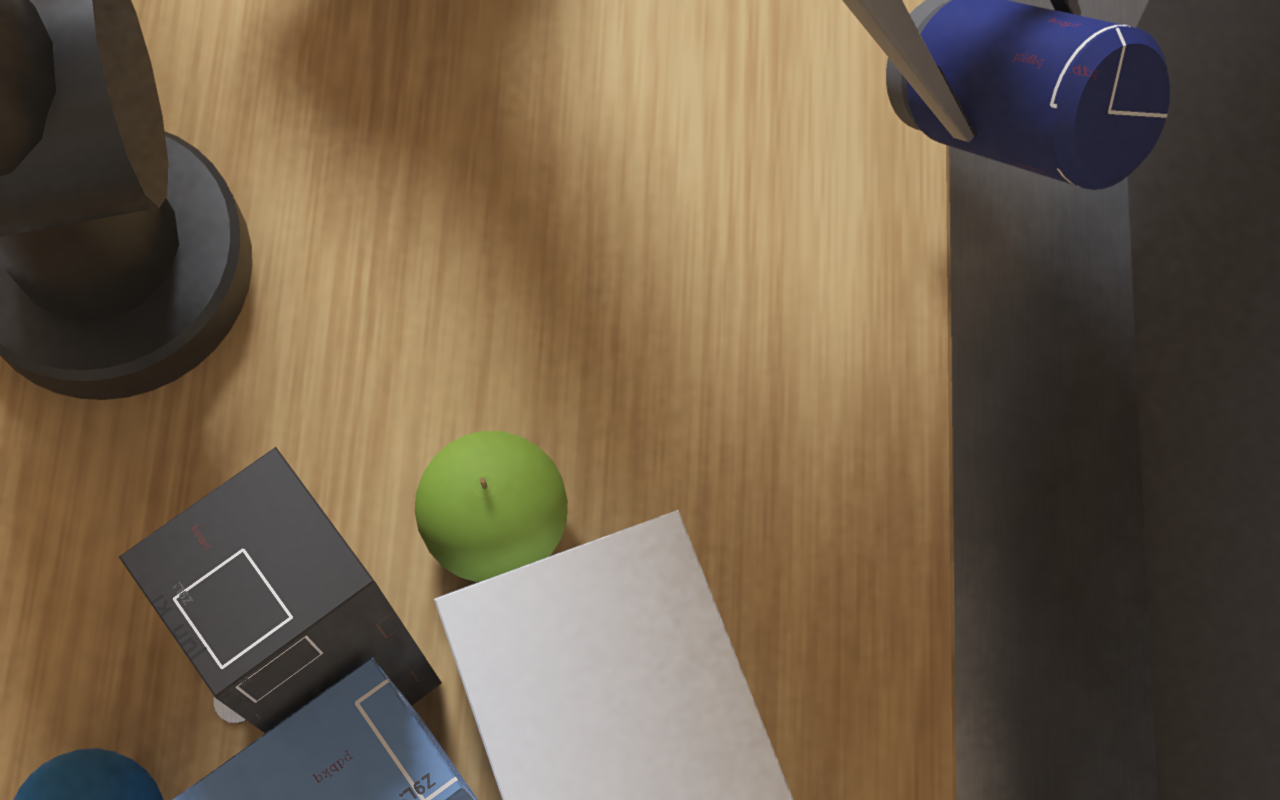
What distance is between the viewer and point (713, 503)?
838mm

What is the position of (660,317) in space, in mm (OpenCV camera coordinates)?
(10, -41, 870)

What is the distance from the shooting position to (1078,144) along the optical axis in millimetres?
738

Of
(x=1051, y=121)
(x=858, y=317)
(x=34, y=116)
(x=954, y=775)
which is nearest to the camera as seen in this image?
(x=34, y=116)

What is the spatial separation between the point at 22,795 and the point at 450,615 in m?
0.195

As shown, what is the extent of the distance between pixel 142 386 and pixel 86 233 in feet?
0.360

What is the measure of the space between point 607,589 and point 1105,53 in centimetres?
31.1

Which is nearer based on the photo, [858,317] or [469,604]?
[469,604]

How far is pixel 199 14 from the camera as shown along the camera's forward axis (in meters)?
0.932

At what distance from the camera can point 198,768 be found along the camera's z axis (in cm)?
79.9

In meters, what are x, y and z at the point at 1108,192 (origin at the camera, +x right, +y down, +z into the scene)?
(0.482, -0.214, 1.795)

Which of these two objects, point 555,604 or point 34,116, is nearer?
point 34,116

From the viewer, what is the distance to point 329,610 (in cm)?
61.7

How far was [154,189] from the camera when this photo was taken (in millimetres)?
727

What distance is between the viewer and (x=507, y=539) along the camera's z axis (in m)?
0.774

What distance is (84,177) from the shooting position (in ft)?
2.266

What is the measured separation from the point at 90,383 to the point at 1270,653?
35.21 inches

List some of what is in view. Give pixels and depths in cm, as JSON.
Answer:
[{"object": "box", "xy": [271, 597], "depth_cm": 61.9}]
